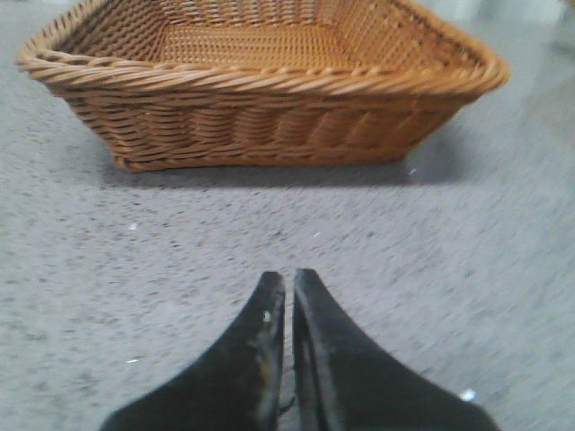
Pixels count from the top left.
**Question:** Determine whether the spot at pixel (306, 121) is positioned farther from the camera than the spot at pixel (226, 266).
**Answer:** Yes.

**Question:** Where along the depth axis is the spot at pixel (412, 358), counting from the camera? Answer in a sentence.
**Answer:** The spot at pixel (412, 358) lies at roughly 0.161 metres from the camera.

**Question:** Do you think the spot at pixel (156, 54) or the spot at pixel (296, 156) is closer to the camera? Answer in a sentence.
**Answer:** Comparing the spot at pixel (156, 54) and the spot at pixel (296, 156), the smaller distance from the camera belongs to the spot at pixel (296, 156).

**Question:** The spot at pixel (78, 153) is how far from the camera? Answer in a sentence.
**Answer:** Measured from the camera, the spot at pixel (78, 153) is 0.257 metres away.

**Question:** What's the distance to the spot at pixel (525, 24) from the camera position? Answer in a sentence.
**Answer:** In camera coordinates, the spot at pixel (525, 24) has a depth of 0.620 metres.

